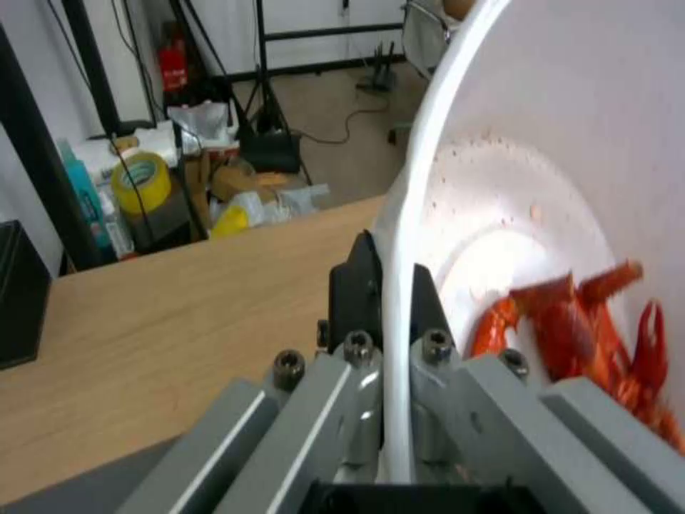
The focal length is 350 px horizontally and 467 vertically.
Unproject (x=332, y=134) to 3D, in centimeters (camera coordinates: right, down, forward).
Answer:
(-5.3, -62.9, 235.1)

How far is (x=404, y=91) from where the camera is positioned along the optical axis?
9.092 feet

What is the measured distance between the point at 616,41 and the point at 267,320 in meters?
0.473

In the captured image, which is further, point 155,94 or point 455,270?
point 155,94

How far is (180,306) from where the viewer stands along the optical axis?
1.792 feet

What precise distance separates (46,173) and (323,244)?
486 mm

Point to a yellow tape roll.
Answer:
(140, 181)

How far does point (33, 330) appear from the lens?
19.43 inches

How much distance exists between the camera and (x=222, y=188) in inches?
67.76

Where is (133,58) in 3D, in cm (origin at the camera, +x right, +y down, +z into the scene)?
(-85.0, -61.8, 141.7)

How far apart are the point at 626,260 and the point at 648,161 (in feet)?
0.145

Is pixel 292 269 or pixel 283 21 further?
pixel 283 21

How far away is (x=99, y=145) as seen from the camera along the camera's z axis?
102.8cm

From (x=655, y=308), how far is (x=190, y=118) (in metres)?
1.751

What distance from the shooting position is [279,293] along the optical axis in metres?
0.574

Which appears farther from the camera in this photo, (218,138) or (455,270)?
(218,138)

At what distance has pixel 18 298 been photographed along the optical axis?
47.1cm

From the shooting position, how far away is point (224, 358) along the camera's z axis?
1.646 ft
